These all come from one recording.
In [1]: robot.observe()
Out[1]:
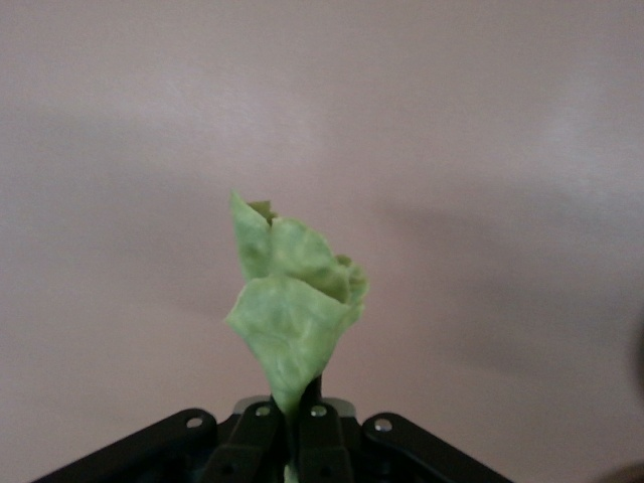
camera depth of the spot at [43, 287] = 40.1 cm
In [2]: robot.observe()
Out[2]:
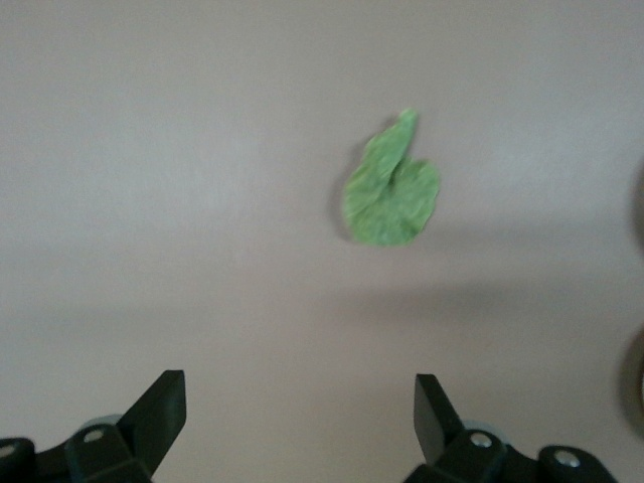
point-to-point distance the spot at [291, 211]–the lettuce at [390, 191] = 11.3 cm
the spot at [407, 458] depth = 47.7 cm
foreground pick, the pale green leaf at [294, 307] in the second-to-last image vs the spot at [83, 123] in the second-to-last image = The pale green leaf at [294, 307] in the second-to-last image
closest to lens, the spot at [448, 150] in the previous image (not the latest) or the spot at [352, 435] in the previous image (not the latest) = The spot at [352, 435] in the previous image (not the latest)
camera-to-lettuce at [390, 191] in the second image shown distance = 42.9 cm
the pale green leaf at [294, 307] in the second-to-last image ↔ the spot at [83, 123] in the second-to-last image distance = 34.1 cm
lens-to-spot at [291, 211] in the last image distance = 44.3 cm
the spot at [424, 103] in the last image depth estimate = 43.0 cm
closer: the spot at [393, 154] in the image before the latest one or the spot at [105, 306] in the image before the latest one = The spot at [393, 154] in the image before the latest one
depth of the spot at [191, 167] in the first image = 35.4 cm
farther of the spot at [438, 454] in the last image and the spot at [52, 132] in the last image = The spot at [52, 132] in the last image
